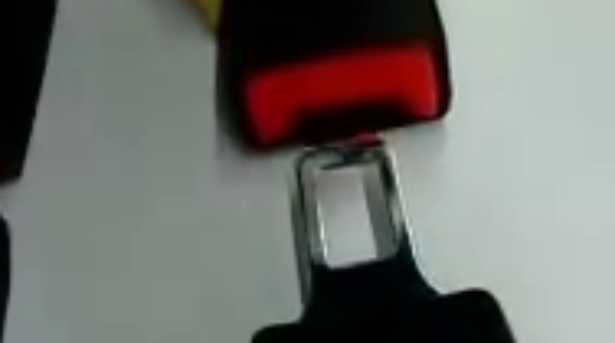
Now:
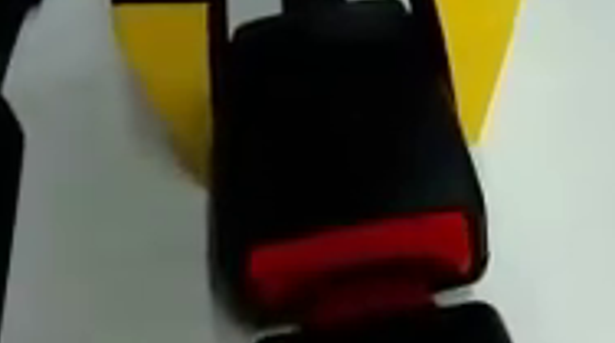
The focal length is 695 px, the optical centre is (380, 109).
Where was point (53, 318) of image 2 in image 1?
[75, 132]
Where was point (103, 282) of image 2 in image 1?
[119, 102]
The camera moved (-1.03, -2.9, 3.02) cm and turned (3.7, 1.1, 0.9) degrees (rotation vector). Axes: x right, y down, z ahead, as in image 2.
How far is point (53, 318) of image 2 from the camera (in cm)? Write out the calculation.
Match in image 1: (75, 132)
Lens distortion: too large to triangulate
Estimated depth ≈ 14.1 cm
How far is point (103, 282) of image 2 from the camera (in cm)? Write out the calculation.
Match in image 1: (119, 102)
Lens distortion: too large to triangulate
Estimated depth ≈ 14.7 cm
